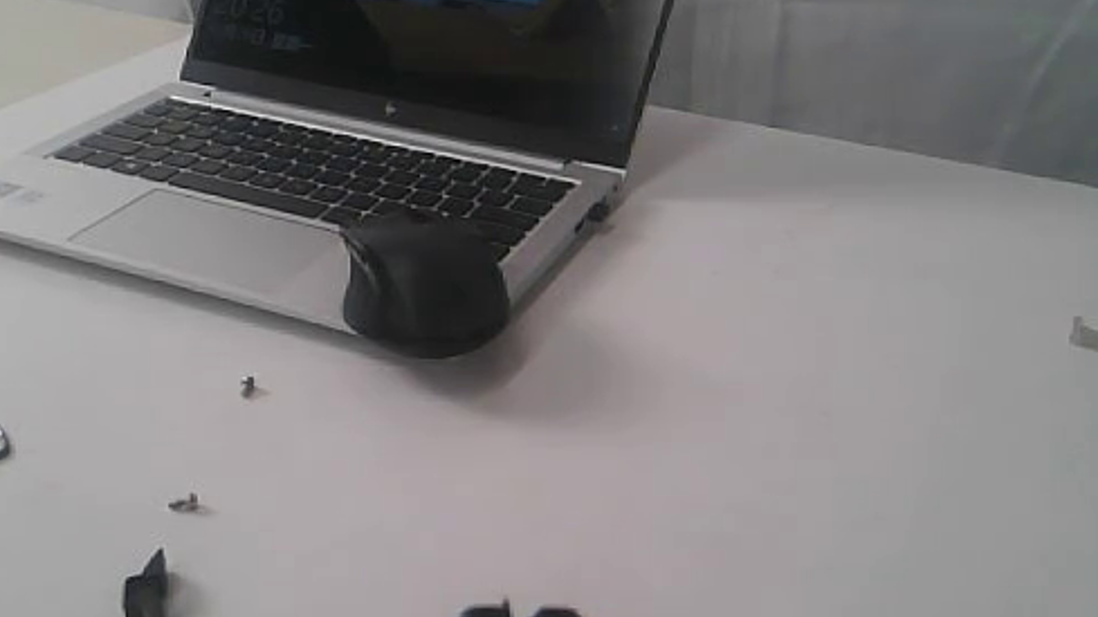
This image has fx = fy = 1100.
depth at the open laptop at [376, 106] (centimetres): 65
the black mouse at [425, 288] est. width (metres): 0.07
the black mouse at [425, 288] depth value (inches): 17
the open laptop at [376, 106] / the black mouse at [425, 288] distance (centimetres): 25
